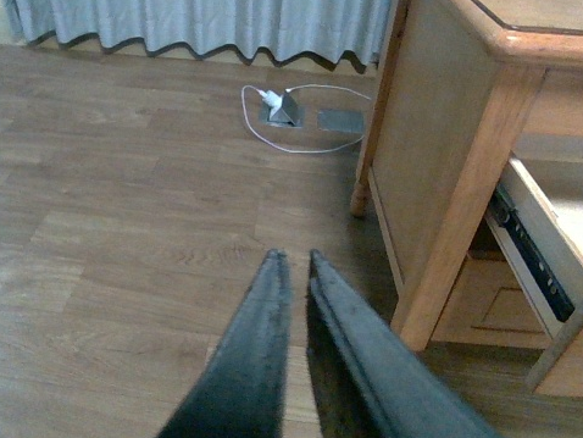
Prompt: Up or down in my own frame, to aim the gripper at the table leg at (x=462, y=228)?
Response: Down.

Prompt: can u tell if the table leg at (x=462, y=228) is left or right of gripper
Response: Right.

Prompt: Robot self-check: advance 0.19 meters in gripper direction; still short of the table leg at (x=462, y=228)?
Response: Yes.

